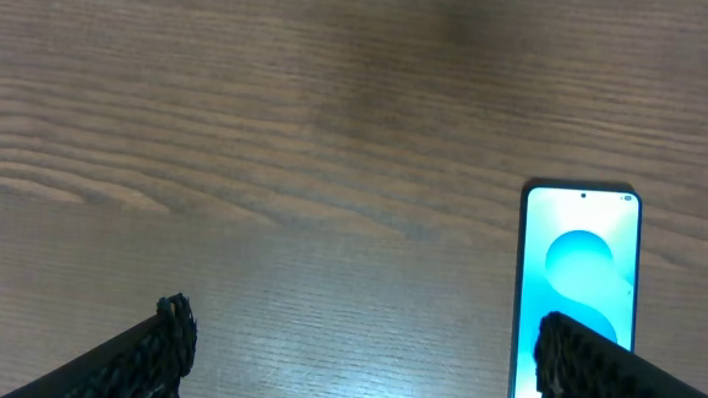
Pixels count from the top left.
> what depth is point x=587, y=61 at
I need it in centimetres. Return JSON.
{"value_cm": 26.3}
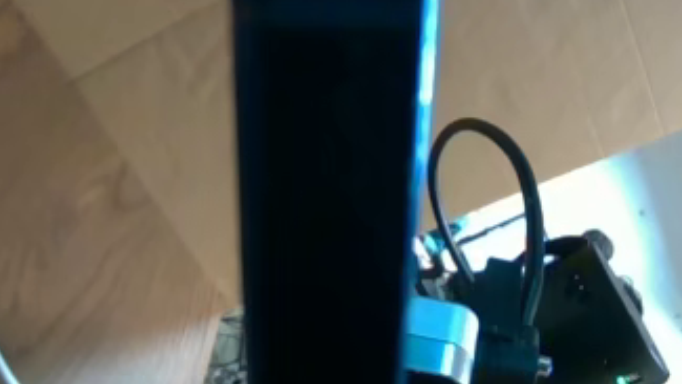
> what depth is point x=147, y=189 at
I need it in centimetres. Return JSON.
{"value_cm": 97.5}
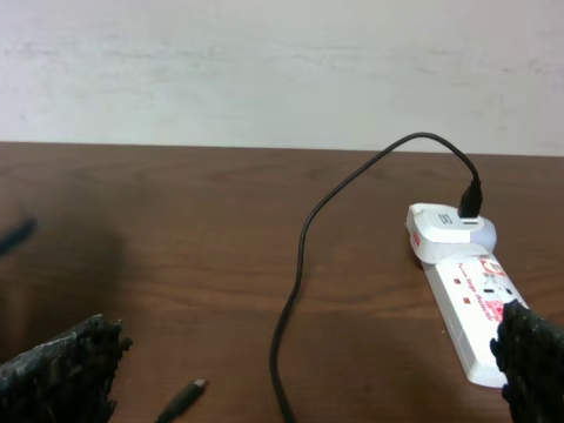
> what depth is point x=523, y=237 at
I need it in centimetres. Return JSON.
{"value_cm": 40.0}
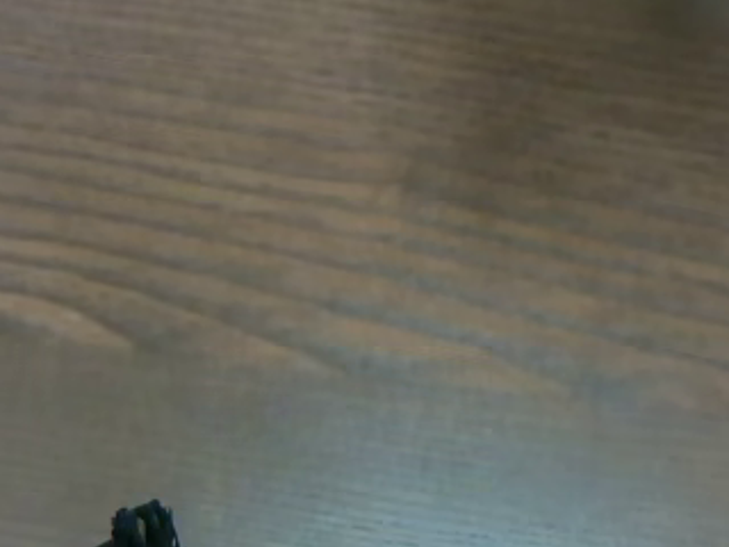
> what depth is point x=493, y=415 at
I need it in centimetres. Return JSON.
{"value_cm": 26.2}
